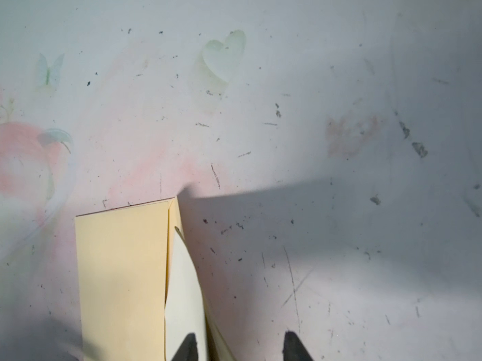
how much distance between gripper fingers and the envelope near <144, 306>
Options: 3.5 centimeters | 6.4 centimeters | 11.8 centimeters
Answer: 11.8 centimeters
